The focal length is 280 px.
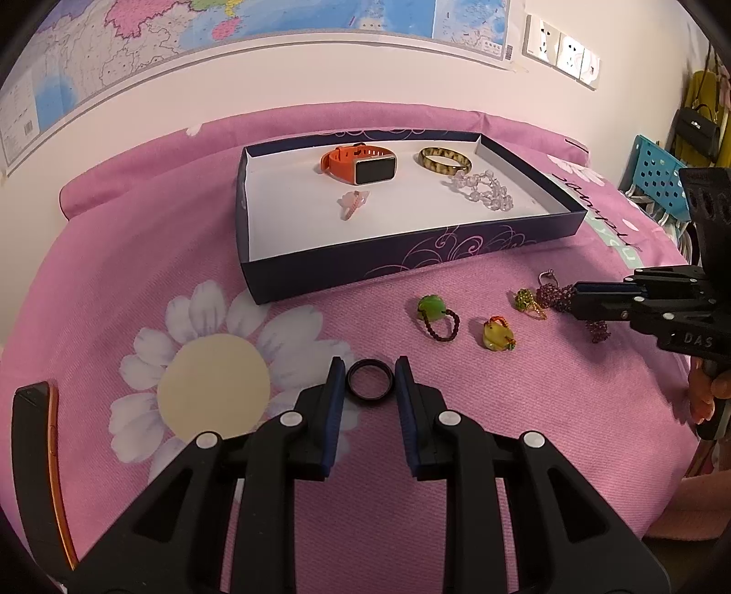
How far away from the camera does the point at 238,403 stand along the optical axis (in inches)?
4.42

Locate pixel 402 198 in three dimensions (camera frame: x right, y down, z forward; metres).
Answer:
(0.029, -0.082, 0.229)

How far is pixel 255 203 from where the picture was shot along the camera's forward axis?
0.21 m

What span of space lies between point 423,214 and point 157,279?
0.21 meters

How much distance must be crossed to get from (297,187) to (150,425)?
0.21 m

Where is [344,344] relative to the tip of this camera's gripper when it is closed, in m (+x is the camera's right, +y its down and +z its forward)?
(-0.012, -0.010, 0.007)

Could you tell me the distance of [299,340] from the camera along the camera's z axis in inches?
5.40

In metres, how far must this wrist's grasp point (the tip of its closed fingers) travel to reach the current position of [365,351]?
0.009

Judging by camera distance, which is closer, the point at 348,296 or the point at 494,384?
the point at 494,384

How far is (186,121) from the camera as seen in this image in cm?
26.6

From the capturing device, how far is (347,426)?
11.1cm

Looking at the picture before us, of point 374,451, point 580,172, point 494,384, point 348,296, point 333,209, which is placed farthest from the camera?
point 580,172

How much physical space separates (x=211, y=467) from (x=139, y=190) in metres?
0.34

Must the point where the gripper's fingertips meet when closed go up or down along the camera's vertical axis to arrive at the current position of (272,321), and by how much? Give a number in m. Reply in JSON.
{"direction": "up", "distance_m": 0.021}

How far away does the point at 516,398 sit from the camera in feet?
0.40

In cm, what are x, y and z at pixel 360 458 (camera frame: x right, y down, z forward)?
(-0.3, 6.8, 10.2)

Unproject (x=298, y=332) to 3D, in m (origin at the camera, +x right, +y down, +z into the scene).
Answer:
(-0.036, 0.019, 0.140)

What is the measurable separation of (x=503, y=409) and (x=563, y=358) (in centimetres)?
5.8

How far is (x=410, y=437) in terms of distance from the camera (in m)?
0.08

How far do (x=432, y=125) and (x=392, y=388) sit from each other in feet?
1.26

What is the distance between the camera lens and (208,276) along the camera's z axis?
15.9 cm

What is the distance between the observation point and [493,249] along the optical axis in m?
0.19

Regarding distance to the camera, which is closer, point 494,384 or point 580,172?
point 494,384

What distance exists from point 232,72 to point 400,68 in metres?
0.23

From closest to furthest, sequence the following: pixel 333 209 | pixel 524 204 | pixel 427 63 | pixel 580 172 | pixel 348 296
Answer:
pixel 348 296
pixel 333 209
pixel 524 204
pixel 427 63
pixel 580 172

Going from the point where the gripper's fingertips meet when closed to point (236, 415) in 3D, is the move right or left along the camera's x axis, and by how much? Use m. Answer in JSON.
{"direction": "left", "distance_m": 0.059}
